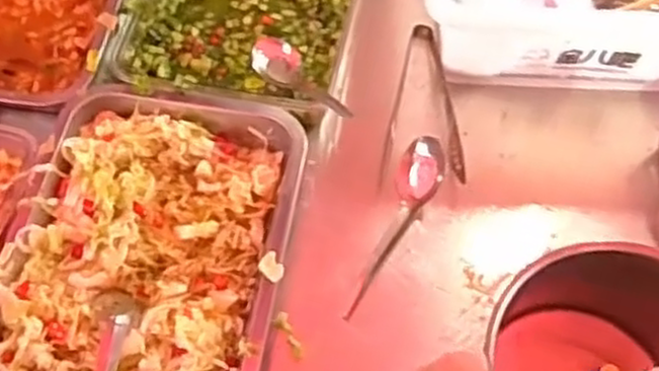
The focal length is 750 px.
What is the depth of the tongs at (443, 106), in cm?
66.8
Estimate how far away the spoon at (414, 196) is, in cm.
60.9
